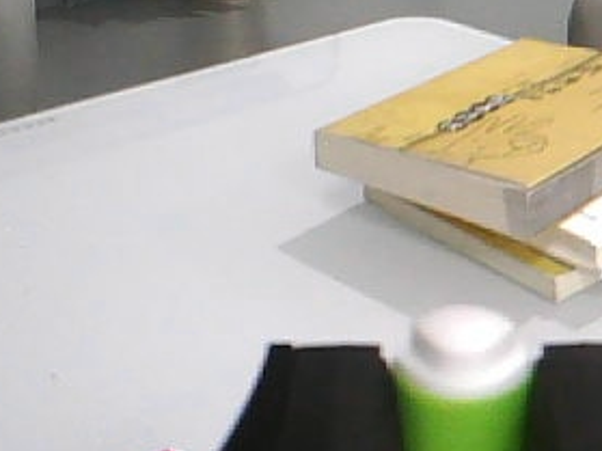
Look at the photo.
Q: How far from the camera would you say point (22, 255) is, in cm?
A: 61 cm
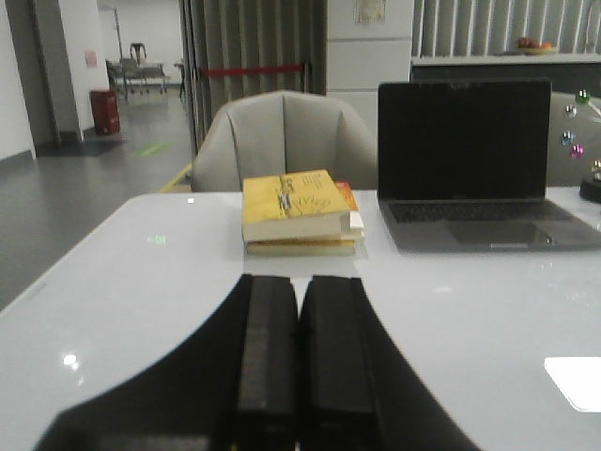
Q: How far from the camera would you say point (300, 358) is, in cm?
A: 9 cm
